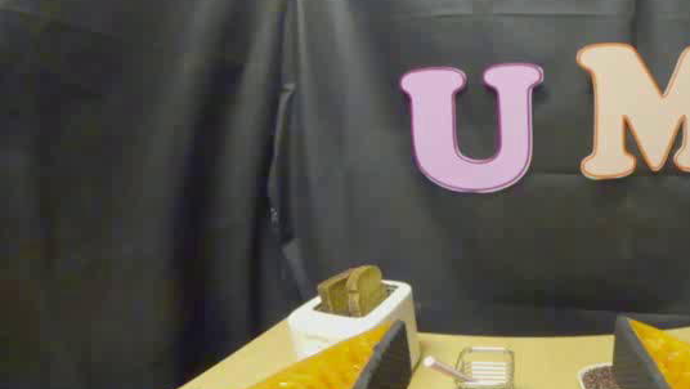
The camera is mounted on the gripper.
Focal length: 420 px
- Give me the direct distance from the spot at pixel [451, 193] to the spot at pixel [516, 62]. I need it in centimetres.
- 33.8 centimetres
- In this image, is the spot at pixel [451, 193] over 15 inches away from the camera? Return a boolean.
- true
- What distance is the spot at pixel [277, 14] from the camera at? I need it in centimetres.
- 100.1 centimetres
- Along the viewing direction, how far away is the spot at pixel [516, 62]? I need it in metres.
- 0.754 metres
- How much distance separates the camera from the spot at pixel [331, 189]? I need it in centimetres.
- 97.0 centimetres
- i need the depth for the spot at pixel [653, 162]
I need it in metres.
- 0.651 metres
